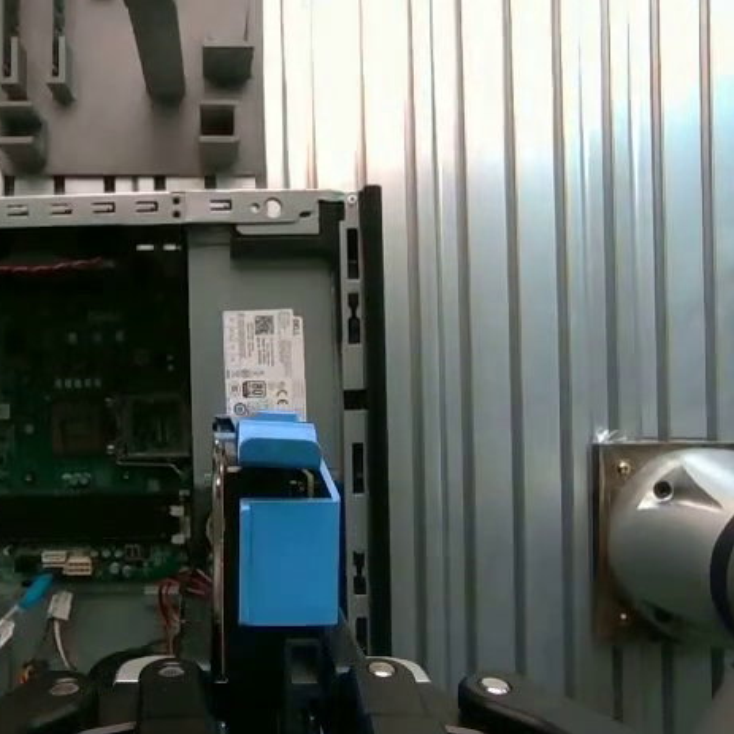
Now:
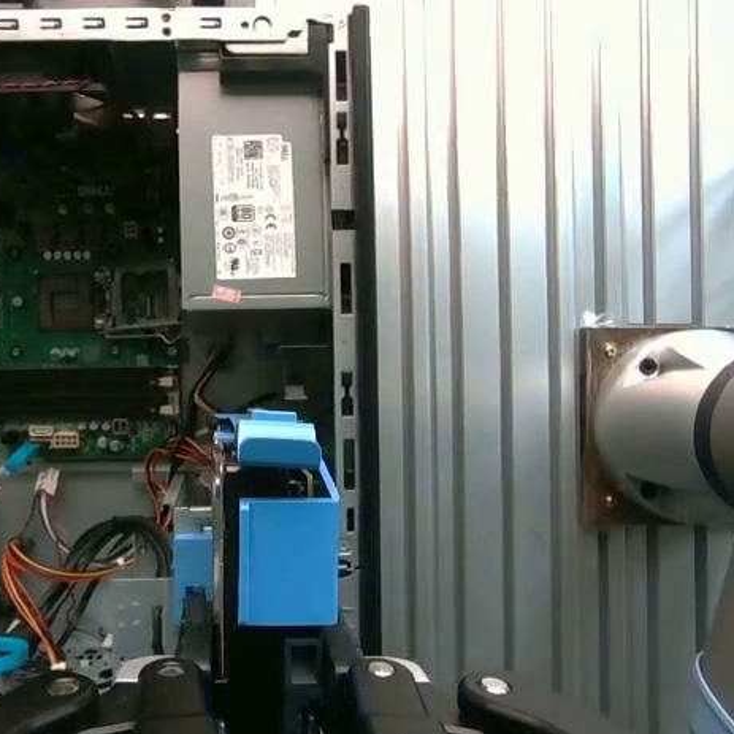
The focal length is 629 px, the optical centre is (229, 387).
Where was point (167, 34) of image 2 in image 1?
[177, 216]
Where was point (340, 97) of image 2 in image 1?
[351, 274]
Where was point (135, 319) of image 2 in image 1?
[146, 446]
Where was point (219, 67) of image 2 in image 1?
[230, 242]
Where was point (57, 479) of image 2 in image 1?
[70, 602]
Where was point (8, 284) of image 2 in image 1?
[20, 411]
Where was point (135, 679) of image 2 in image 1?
on the gripper
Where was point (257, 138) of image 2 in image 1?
[268, 313]
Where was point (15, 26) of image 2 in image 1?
[25, 212]
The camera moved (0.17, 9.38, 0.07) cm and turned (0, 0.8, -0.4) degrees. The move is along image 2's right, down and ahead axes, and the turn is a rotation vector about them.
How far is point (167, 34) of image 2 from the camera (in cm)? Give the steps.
Same point in image 1: (177, 216)
Lens distortion: small
Corrected for the turn = (177, 216) rotated by (0, -0.8, 0.4) degrees = (169, 215)
Disparity in y = 215 - 34 = 181 px
Pixels from centre = 215 - 387 = -172 px
Depth = (focal length * move down - pixels from centre * move ahead) / disparity = (629 * 9.38 - (-172) * 0.07) / 181 = (5900.02 - (-12.04)) / 181 = 5912.06 / 181 = 32.7 cm
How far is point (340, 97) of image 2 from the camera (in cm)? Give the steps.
Same point in image 1: (351, 274)
Lens distortion: small
Corrected for the turn = (351, 274) rotated by (0, -0.8, 0.4) degrees = (343, 275)
Disparity in y = 275 - 97 = 178 px
Pixels from centre = 275 - 387 = -112 px
Depth = (focal length * move down - pixels from centre * move ahead) / disparity = (629 * 9.38 - (-112) * 0.07) / 178 = (5900.02 - (-7.84)) / 178 = 5907.86 / 178 = 33.2 cm
